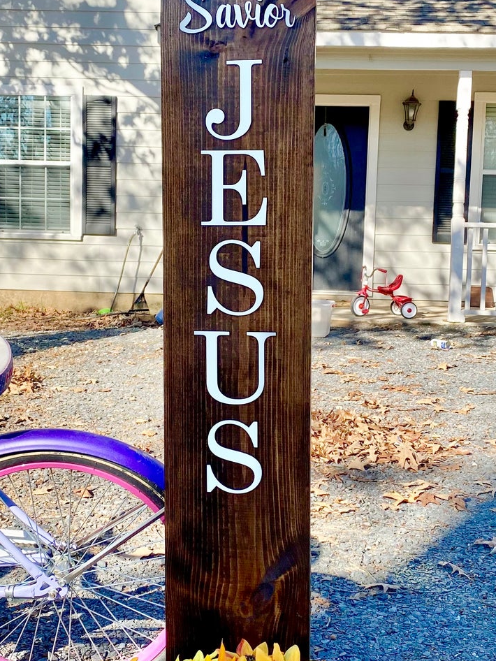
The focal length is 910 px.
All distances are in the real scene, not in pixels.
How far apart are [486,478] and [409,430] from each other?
2.89 feet

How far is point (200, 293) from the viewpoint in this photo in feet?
6.03

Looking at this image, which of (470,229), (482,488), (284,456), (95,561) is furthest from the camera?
(470,229)

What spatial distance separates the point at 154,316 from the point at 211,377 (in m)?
8.66

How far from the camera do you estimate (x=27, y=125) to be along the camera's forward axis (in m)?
10.8

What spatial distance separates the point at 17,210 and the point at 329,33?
432 centimetres

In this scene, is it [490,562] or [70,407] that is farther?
[70,407]

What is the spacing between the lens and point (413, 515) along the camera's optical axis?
4395mm

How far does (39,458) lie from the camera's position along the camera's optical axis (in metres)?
2.50

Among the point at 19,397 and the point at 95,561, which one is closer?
the point at 95,561

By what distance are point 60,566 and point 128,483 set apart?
318mm

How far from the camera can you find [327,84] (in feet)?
34.3

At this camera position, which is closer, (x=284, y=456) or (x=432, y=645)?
(x=284, y=456)

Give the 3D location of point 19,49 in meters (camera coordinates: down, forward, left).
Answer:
(-3.31, 10.69, 2.69)

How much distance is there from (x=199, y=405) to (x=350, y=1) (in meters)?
8.63

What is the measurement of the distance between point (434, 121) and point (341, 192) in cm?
133

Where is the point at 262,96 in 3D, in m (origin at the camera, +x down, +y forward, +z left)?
(-0.46, 1.80, -0.03)

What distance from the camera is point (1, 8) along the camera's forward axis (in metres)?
10.7

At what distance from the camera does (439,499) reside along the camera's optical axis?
4.59 meters

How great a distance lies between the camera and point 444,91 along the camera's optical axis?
10523 mm

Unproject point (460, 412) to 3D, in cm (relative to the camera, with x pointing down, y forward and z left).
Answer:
(56, 620, -143)

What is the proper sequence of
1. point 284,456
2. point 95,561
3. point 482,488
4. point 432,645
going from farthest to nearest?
point 482,488 → point 432,645 → point 95,561 → point 284,456

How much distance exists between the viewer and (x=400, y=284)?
33.3ft
